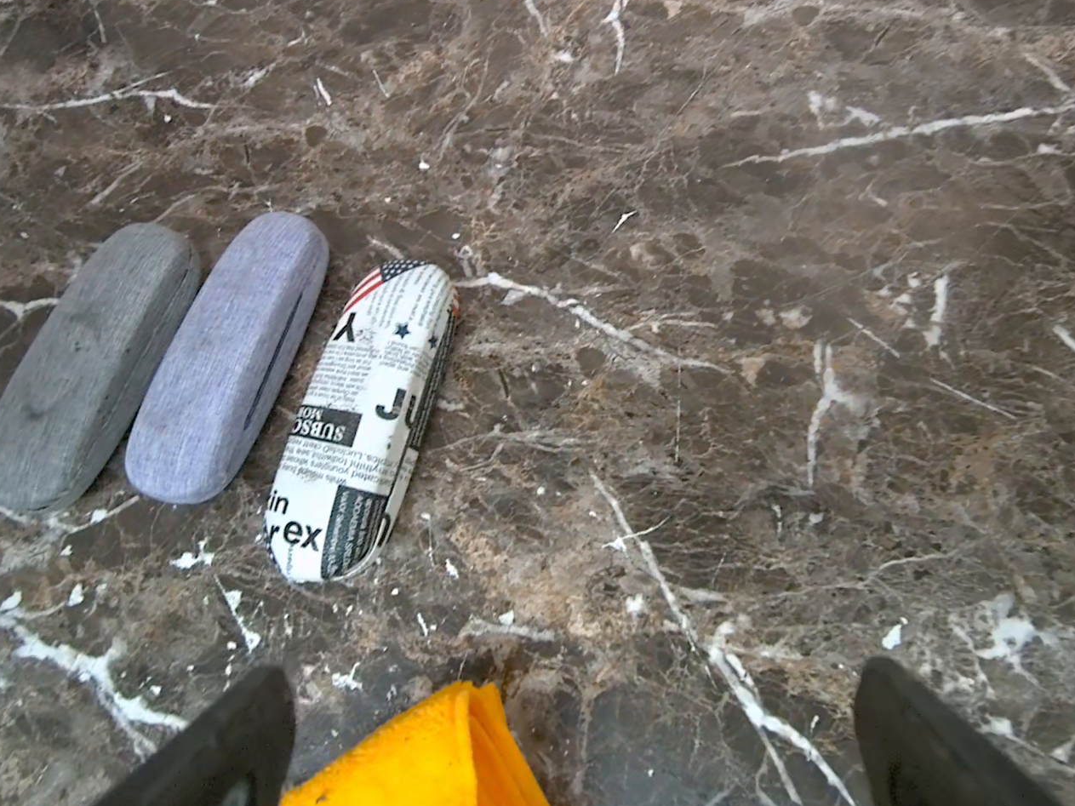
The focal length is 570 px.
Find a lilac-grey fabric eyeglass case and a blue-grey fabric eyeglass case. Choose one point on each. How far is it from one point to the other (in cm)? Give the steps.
Lilac-grey fabric eyeglass case: pixel (231, 351), depth ≈ 29.8 cm
Blue-grey fabric eyeglass case: pixel (78, 384), depth ≈ 30.9 cm
Offset across the image ≈ 9.1 cm
Depth offset = 30.9 - 29.8 = 1.1 cm
Total distance = √(offset across the image² + depth offset²) = √(9.1² + 1.1²) = 9.2 cm
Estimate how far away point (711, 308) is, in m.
0.313
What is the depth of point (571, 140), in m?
0.362
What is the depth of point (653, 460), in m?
0.291
